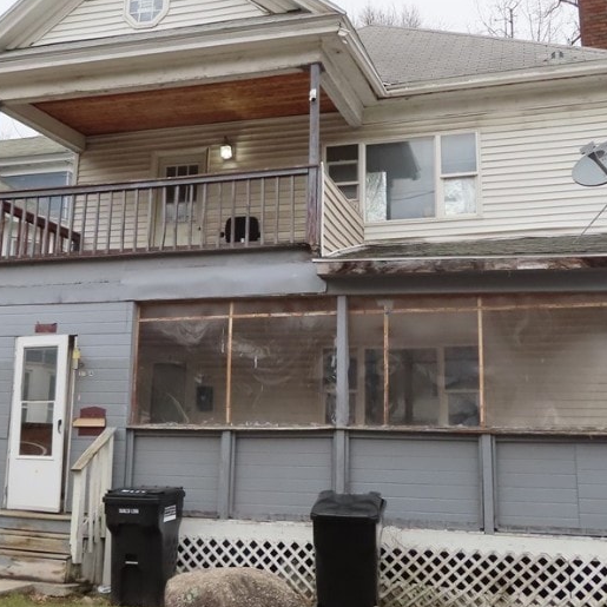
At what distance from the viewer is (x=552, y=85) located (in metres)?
10.9

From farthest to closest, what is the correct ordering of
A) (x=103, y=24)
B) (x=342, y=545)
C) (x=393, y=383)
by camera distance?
(x=103, y=24) > (x=393, y=383) > (x=342, y=545)

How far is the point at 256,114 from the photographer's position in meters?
11.9

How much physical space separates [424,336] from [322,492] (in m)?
2.11

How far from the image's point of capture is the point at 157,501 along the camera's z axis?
834 centimetres

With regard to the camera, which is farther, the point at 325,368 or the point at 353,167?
the point at 353,167

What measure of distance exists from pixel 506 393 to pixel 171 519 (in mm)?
3904

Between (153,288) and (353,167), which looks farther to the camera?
(353,167)

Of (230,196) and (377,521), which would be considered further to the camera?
(230,196)

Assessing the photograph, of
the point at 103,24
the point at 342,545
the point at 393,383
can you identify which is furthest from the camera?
the point at 103,24

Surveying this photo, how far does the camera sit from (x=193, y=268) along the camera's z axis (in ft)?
32.3

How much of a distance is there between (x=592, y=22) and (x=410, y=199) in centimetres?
457

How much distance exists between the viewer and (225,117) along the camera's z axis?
1200cm

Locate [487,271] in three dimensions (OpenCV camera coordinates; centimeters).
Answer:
(202, -36, 880)

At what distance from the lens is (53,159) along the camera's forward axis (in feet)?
57.7

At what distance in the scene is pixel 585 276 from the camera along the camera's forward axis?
8.68m

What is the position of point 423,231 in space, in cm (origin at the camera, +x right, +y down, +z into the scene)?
(171, -103, 1135)

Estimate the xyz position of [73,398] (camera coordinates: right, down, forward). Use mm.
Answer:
(-2900, 1201, 9958)

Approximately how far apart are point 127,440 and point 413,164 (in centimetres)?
559

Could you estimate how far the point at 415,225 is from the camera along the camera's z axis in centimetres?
1140

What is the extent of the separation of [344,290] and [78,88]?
15.7 ft

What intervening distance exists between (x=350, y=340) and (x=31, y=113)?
20.0 ft

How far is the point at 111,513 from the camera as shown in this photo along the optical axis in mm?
8374
